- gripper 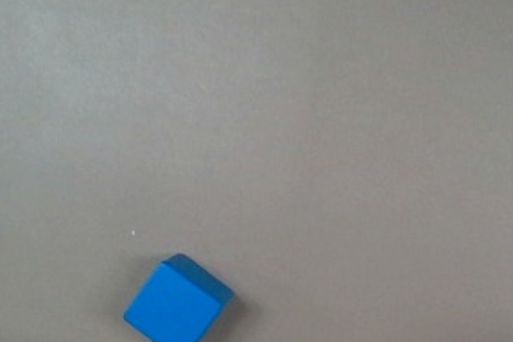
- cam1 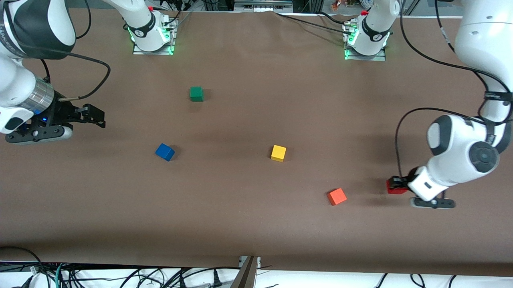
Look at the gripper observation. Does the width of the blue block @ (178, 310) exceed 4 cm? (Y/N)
Y
